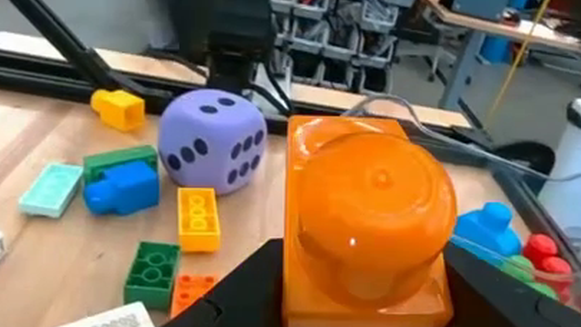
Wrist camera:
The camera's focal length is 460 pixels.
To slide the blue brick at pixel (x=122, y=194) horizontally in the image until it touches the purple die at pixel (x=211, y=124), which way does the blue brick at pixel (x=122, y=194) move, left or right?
right
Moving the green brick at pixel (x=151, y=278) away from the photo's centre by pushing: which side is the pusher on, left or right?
right
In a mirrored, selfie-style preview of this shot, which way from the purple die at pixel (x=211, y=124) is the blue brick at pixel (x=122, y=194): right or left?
right
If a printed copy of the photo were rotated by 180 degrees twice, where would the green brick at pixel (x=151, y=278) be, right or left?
left
